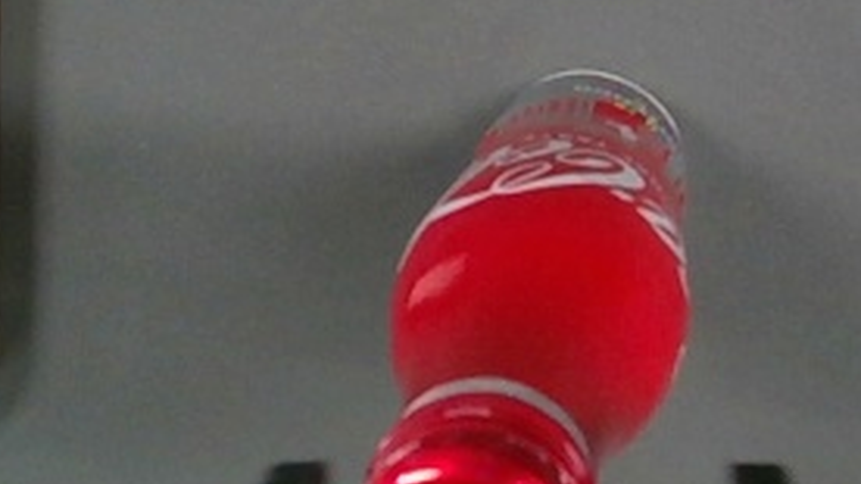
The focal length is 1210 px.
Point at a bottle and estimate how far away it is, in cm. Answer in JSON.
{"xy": [544, 301], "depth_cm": 18.3}
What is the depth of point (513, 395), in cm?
15.1
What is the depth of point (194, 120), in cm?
32.1
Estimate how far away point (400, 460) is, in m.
0.14
